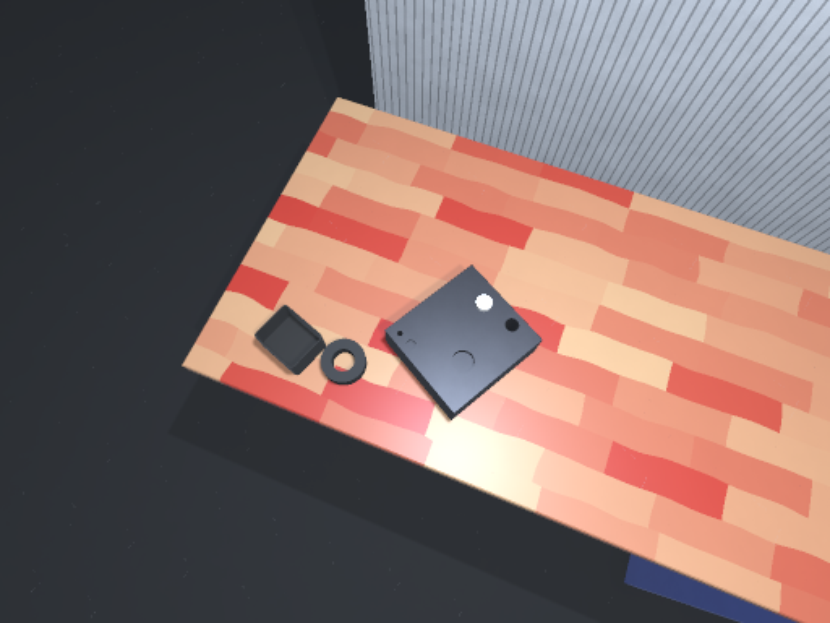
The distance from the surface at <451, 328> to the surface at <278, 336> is 25 cm.
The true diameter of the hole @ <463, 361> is 3 cm.
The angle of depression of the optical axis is 69°.
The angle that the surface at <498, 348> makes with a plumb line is 90°.
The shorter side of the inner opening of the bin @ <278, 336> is 6 cm.
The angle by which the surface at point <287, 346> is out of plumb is 90°.
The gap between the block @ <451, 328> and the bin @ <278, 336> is 9 cm.
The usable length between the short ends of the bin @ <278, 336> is 7 cm.
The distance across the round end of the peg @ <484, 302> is 2 cm.
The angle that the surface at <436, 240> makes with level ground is 0°.
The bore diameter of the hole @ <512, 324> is 2 cm.
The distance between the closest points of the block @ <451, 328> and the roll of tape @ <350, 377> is 4 cm.
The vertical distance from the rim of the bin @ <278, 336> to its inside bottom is 4 cm.
